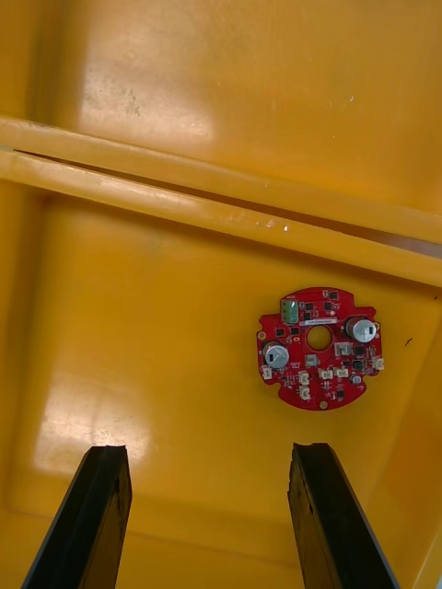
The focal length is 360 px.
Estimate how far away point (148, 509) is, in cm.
30.3
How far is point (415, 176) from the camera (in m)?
0.249
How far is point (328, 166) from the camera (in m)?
0.248
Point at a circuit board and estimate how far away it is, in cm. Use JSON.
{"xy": [319, 348], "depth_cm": 26.9}
